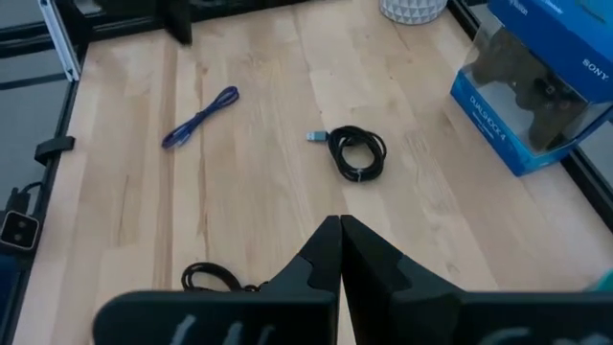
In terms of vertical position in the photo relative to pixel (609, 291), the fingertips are further up.
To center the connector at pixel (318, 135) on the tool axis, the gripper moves 0.006 m to the right and 0.052 m down.
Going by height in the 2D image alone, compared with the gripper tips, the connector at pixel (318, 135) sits higher.
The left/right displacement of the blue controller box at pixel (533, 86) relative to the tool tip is 0.248 m to the right.
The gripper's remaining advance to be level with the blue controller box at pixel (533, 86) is 0.269 m.
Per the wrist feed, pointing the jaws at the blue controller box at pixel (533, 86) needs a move up.
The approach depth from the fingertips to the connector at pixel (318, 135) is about 0.358 m.
